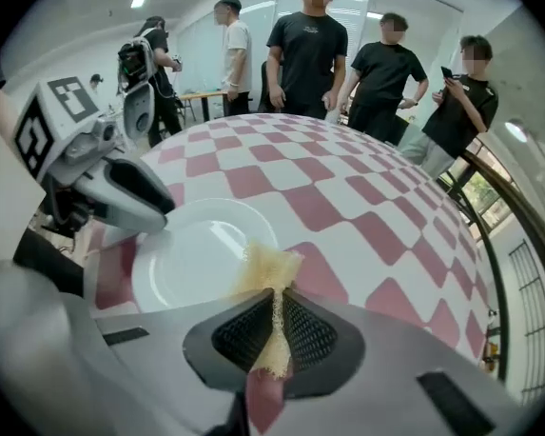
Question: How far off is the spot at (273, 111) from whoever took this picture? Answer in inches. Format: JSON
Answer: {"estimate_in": 51.0}

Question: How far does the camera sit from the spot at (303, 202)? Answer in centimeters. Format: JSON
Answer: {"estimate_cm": 20.9}

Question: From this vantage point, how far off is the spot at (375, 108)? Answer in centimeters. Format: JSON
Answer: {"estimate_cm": 86.9}

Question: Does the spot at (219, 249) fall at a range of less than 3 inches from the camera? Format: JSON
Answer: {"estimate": false}

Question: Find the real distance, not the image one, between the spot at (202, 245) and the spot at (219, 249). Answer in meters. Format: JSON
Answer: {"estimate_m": 0.021}

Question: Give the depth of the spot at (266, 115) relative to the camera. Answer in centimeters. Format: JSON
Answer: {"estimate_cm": 54.1}

